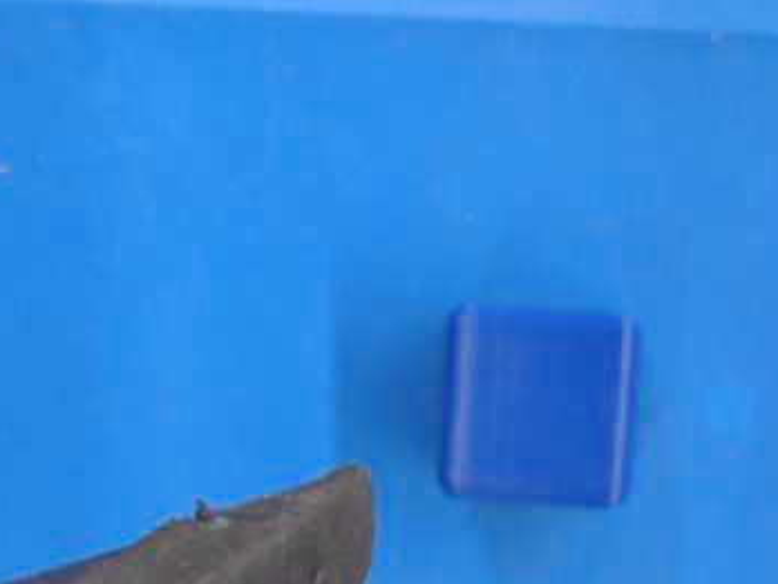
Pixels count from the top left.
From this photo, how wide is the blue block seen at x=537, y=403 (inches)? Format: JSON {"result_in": 1.6}
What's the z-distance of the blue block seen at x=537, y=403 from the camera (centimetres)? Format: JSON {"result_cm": 29.8}
